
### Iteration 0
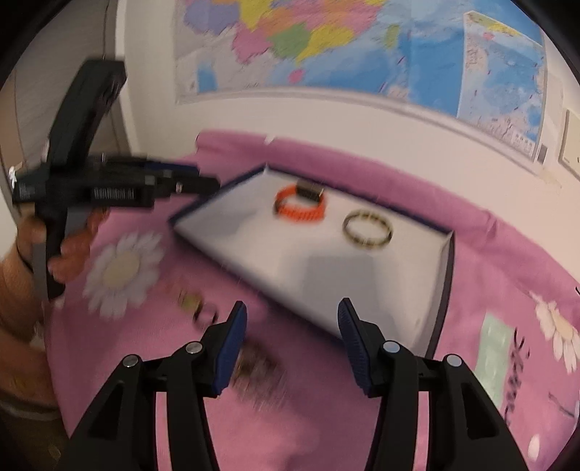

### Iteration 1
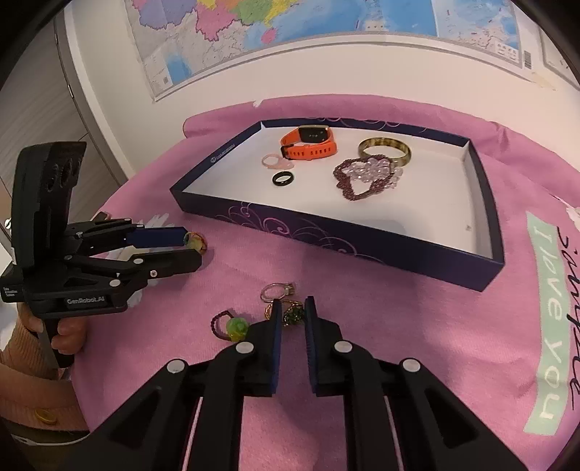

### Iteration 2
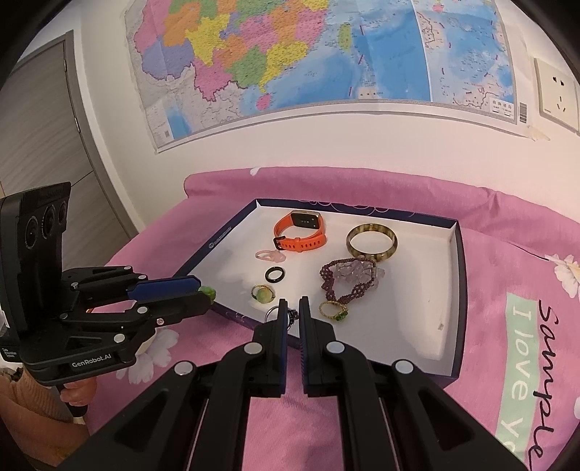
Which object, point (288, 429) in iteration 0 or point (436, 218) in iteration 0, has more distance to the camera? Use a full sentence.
Of point (288, 429) in iteration 0 and point (436, 218) in iteration 0, the one sitting further away is point (436, 218) in iteration 0.
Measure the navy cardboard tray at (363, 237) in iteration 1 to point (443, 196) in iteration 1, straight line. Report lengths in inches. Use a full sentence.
The estimated distance from point (443, 196) in iteration 1 to the navy cardboard tray at (363, 237) in iteration 1 is 4.3 in.
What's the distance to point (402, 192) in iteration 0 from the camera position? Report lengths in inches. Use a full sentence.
The estimated depth of point (402, 192) in iteration 0 from the camera is 11.8 in.
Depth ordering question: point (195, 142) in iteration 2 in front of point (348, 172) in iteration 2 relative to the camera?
No.
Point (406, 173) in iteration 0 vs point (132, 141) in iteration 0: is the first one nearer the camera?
Yes.
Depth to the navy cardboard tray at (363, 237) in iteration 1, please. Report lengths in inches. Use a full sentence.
The navy cardboard tray at (363, 237) in iteration 1 has a depth from the camera of 5.0 in.
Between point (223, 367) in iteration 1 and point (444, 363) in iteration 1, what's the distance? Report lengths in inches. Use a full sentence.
Measured in 3D, the distance from point (223, 367) in iteration 1 to point (444, 363) in iteration 1 is 4.4 in.
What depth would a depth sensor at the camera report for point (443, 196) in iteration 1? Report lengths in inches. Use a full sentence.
Along the camera's viewing axis, point (443, 196) in iteration 1 is 6.4 in out.
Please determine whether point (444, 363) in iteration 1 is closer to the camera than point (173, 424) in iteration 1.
No.
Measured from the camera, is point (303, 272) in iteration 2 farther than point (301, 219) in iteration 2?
No.
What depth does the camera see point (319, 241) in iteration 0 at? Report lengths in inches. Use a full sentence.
From where the picture was taken, point (319, 241) in iteration 0 is about 9.7 in away.
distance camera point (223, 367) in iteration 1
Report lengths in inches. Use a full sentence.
Looking through the camera, point (223, 367) in iteration 1 is about 2.6 in away.
